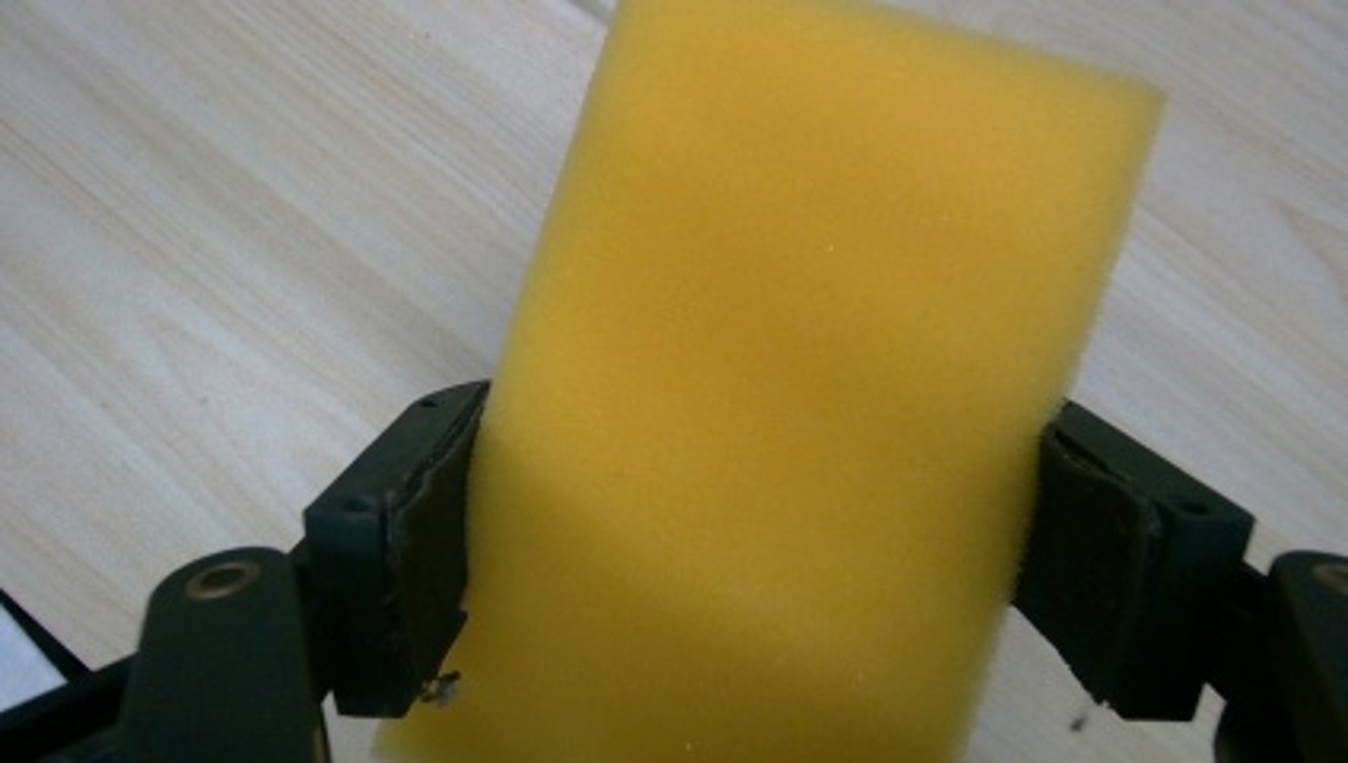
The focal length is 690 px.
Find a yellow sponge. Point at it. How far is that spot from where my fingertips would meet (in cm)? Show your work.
Where the fingertips would meet: at (727, 421), depth ≈ 11.2 cm
Yellow sponge: at (840, 214), depth ≈ 7.9 cm
Forward = object depth − fingertip depth = 7.9 − 11.2 = -3.3 cm
Right of the fingertips ≈ 1.0 cm
Down from the fingertips ≈ -2.6 cm
Distance = √(forward² + right² + down²) = √((-3.3)² + 1.0² + (-2.6)²) = 4.3 cm
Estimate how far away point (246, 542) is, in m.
0.16
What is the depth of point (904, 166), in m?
0.08
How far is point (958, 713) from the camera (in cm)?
8.5
